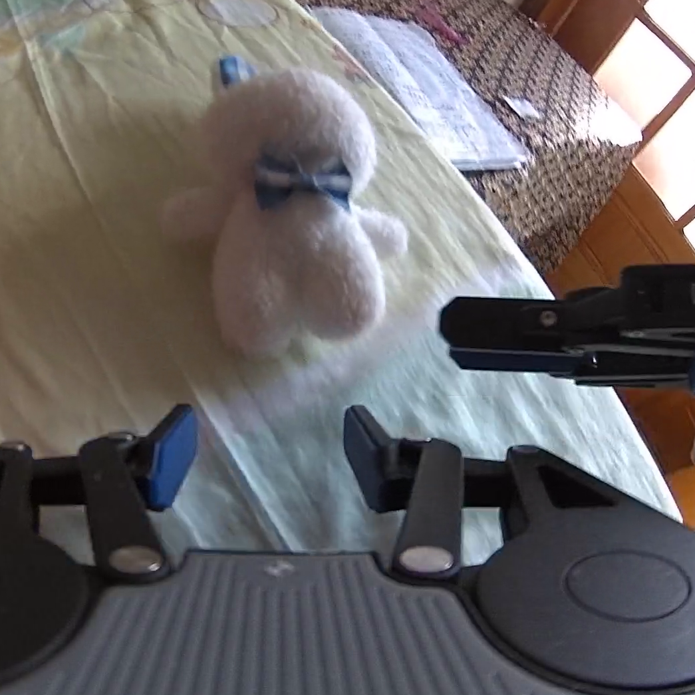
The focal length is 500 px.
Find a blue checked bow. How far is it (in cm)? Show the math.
Pixel: (277, 177)
Edge pixels: (255, 181), (352, 182)
Size in the image = √((352 - 255)² + (182 - 181)²) = 97 px
Physical size ≈ 3.6 cm
Depth = focal length · physical size / size in the image = 500 · 3.6 / 97 = 18.6 cm
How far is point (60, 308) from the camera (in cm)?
18.9
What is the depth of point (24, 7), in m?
0.285
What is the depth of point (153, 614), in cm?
4.7
